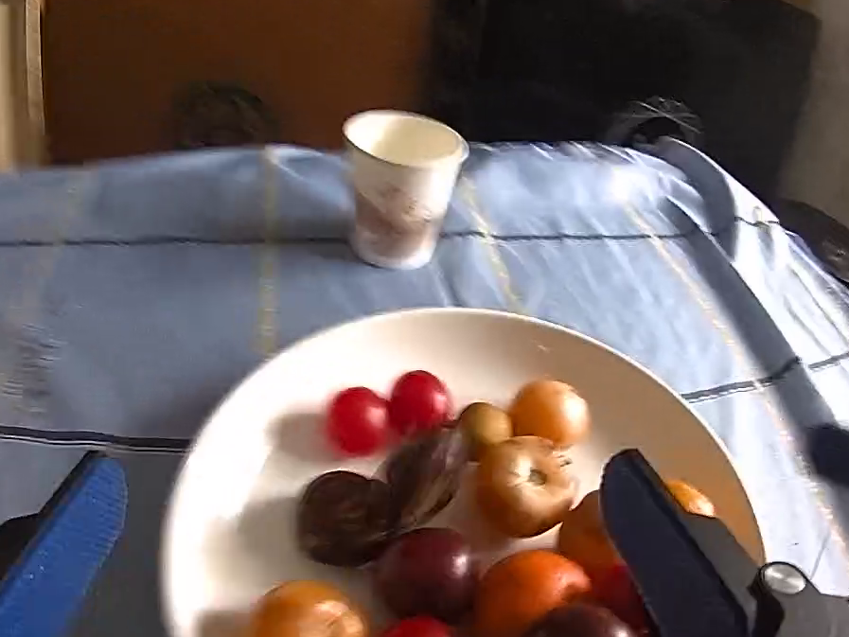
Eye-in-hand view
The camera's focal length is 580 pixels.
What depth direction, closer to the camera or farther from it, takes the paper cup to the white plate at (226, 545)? closer
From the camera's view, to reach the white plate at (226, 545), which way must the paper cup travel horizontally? left
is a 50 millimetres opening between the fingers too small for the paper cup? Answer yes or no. yes
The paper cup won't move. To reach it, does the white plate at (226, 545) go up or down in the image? up
